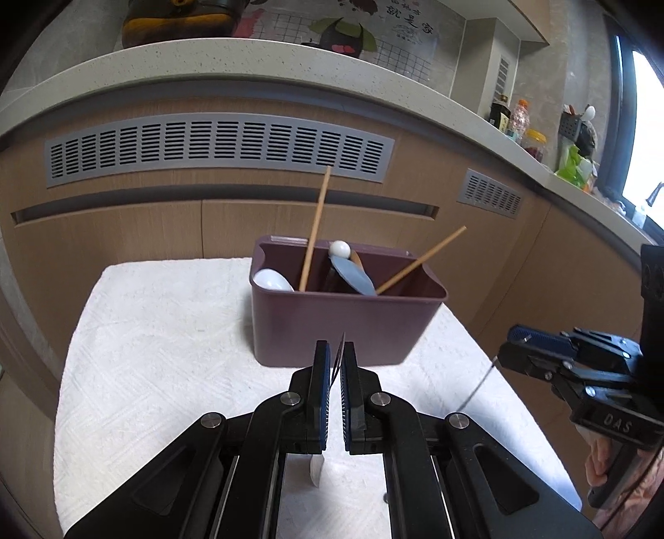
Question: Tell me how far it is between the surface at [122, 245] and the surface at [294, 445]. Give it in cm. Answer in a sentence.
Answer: That's roughly 42.5 cm.

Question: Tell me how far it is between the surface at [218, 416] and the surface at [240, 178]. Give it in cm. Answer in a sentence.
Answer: That's roughly 33.8 cm.

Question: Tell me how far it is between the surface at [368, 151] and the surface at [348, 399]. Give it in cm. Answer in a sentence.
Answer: That's roughly 38.2 cm.

